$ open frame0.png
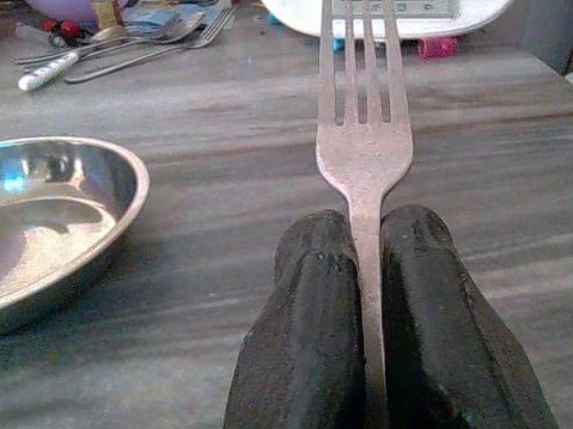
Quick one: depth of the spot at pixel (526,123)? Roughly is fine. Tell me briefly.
Maybe 0.30 meters.
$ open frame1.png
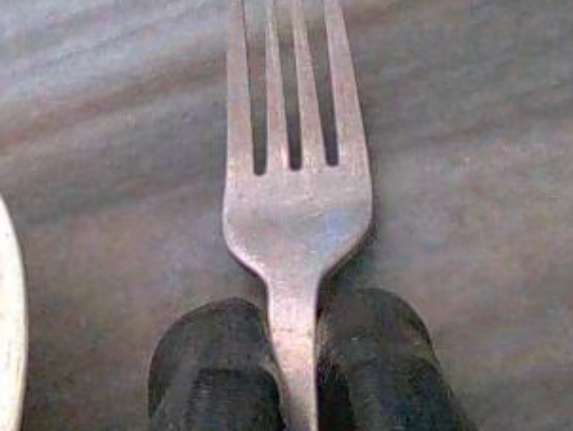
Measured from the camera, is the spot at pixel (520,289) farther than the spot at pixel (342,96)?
No
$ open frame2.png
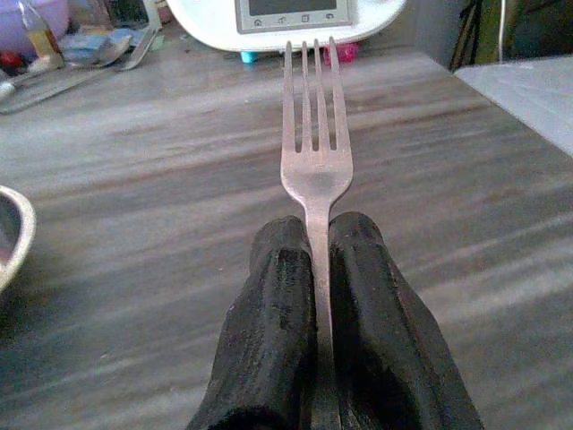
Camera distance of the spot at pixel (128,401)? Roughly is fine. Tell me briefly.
Looks like 0.11 meters.
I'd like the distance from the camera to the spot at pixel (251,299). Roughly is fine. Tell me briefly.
Maybe 0.07 meters.
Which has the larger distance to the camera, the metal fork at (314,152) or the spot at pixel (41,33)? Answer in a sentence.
The spot at pixel (41,33) is further.
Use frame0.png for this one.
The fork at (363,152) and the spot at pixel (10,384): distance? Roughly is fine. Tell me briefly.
Around 0.14 meters.
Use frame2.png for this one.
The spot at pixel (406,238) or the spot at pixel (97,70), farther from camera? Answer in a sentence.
It's the spot at pixel (97,70).
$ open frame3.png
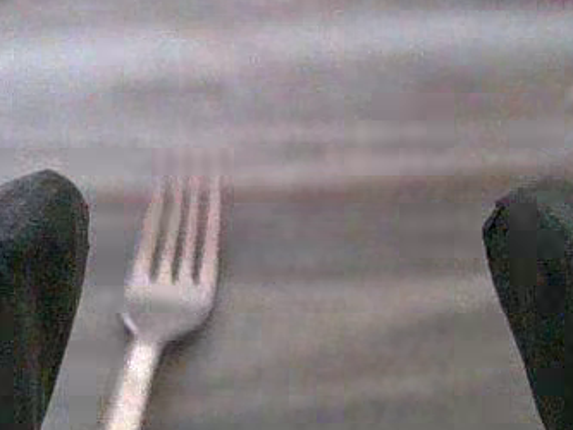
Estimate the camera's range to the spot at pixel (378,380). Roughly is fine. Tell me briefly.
Maybe 0.15 meters.
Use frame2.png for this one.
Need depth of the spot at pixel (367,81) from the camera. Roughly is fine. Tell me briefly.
Somewhere near 0.30 meters.
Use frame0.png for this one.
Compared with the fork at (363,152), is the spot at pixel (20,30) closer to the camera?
No
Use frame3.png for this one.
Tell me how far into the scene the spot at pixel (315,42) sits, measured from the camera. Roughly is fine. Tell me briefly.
Roughly 0.28 meters.
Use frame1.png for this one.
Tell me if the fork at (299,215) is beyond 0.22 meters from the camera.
No
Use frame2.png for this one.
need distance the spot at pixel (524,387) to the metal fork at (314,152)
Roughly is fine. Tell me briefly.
About 0.10 meters, straight-line.
